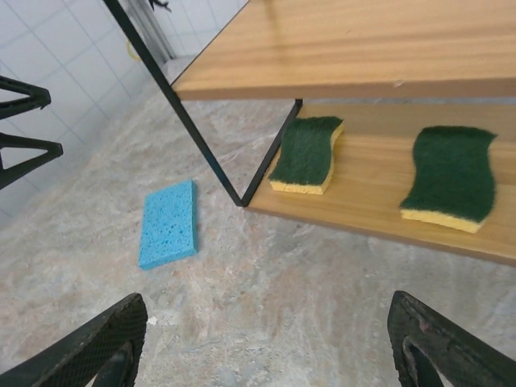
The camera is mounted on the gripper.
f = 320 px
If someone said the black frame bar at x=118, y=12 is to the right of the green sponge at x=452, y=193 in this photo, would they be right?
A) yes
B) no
B)

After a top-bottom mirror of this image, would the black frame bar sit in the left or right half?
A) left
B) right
A)

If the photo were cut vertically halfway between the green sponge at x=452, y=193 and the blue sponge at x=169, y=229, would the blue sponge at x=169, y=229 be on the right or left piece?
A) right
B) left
B)

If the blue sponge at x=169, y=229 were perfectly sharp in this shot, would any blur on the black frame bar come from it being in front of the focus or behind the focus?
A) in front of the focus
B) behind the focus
A)

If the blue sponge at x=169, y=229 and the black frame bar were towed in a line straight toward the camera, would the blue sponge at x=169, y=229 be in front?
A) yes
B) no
B)

